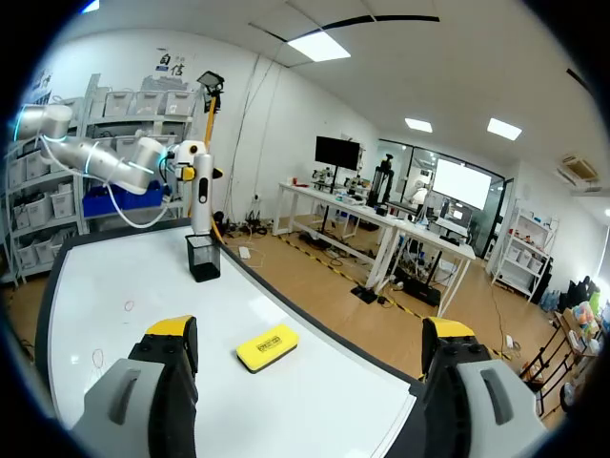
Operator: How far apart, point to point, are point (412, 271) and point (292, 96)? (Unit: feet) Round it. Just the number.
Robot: 11
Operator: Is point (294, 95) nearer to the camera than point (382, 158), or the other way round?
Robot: point (294, 95)
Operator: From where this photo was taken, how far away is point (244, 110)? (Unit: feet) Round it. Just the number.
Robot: 7
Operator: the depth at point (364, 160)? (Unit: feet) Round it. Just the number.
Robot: 17
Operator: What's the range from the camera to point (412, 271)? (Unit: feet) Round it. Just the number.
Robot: 8
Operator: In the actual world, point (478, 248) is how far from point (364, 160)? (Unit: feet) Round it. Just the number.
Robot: 13
